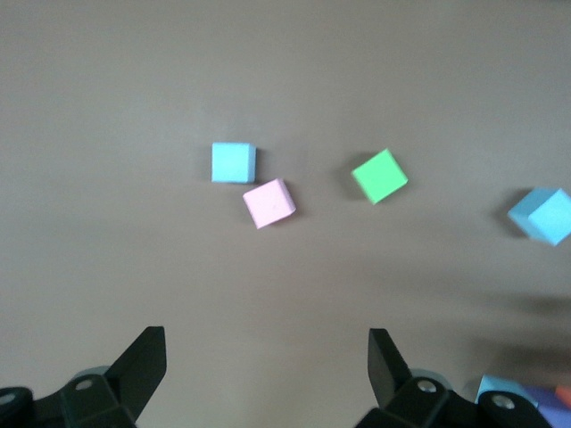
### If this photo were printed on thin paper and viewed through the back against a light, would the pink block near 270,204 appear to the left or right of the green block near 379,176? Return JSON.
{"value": "right"}

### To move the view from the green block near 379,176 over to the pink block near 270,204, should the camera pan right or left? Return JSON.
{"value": "left"}

